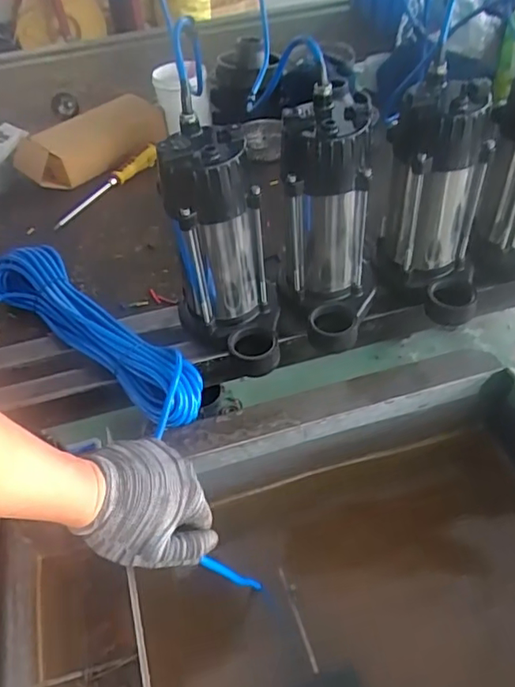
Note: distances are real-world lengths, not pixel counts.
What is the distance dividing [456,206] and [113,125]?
60.8 centimetres

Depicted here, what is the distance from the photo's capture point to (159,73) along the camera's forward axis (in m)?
0.937

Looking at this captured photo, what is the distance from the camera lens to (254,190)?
0.533 meters

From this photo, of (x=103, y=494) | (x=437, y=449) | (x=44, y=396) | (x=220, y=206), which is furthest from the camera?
(x=437, y=449)

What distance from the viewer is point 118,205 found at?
2.815 ft

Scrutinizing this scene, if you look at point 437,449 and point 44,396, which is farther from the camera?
point 437,449

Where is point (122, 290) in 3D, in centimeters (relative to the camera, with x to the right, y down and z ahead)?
(-18.9, -7.4, 77.4)

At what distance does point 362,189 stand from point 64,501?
39.7cm

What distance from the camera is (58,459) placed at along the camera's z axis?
41.1cm

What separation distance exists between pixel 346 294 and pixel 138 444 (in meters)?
0.300

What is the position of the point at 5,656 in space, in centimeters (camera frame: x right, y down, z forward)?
(-20.7, 25.6, 45.1)

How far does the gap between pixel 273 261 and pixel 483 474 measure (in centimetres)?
38.5

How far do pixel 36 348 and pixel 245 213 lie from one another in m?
0.318

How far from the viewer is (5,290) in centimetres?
71.1

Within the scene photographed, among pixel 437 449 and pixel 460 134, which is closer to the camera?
pixel 460 134

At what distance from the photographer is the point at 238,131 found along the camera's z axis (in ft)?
1.714

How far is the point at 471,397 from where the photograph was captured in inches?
24.76

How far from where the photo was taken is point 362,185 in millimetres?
551

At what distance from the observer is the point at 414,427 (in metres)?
0.639

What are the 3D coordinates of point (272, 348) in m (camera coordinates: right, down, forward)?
(0.017, 0.006, 0.597)

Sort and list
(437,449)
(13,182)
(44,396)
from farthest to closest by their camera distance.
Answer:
(13,182)
(437,449)
(44,396)

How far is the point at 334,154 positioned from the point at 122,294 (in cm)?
37.2
